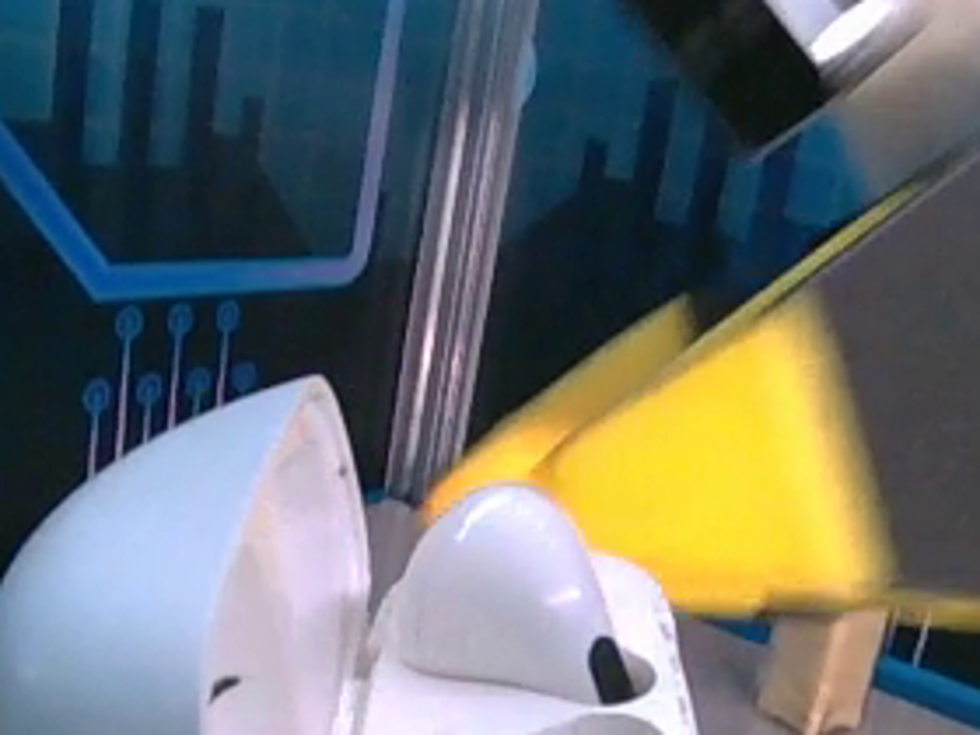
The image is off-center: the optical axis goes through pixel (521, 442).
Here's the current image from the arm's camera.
so where's the lid relative to the camera? x, y, z please, in centimeters, axes x forward, y left, z up.
Answer:
(6.2, 1.6, -0.9)
Give three numbers, x, y, z, in centimeters: the position of the white earbud relative to the camera, with axes x forward, y left, z up.
Answer:
(8.2, 0.1, -1.0)
